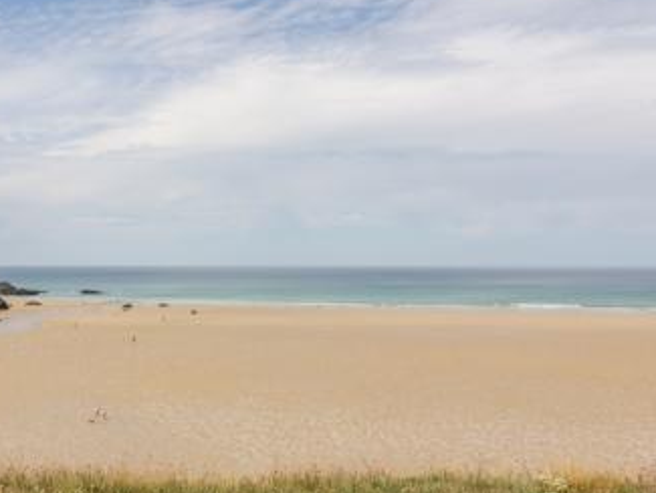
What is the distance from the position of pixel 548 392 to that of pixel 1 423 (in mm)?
17712

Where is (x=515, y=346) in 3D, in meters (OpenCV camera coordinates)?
(9.89, 5.50, 41.69)

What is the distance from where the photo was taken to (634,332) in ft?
174

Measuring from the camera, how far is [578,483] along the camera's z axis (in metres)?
12.5

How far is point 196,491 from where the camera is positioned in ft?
38.7

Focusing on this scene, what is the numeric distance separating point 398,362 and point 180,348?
39.0ft

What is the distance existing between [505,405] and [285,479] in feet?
40.1

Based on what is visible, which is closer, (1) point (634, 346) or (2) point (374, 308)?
(1) point (634, 346)

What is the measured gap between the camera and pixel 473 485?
13252 mm

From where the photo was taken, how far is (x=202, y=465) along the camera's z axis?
15.8m

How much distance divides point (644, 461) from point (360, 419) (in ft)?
23.7

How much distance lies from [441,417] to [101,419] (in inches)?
379

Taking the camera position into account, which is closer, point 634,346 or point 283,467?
point 283,467

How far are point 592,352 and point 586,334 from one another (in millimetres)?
11109

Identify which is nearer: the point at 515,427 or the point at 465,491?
the point at 465,491

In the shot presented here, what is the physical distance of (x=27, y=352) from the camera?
35.4 meters

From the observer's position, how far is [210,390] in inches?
996

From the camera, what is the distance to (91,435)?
59.9 feet

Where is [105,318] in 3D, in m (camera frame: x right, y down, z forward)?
(-18.35, 5.98, 60.17)

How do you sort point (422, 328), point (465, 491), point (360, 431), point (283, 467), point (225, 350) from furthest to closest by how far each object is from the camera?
point (422, 328) > point (225, 350) > point (360, 431) > point (283, 467) > point (465, 491)

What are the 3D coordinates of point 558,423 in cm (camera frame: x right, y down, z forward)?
(625, 494, 2142)

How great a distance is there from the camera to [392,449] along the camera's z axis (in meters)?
17.9

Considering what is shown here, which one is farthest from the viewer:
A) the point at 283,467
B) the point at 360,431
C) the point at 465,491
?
the point at 360,431
